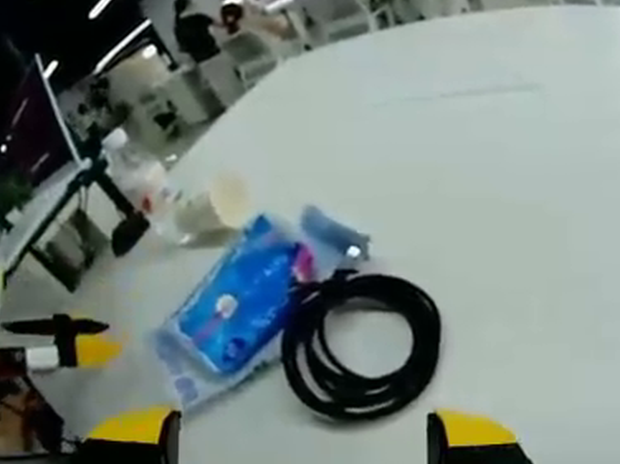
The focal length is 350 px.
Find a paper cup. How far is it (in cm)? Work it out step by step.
Pixel: (217, 208)
Edges: (209, 187), (216, 231)
Span in pixels = sqrt((216 - 209)^2 + (231 - 187)^2) = 45 px
Actual span: about 5.3 cm
Distance from the camera = focal length * actual span / span in pixels = 350 * 5.3 / 45 = 41.2 cm
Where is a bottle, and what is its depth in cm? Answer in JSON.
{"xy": [136, 170], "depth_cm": 39.1}
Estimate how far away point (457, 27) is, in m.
0.677
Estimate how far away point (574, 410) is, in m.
0.134
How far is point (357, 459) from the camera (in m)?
0.180
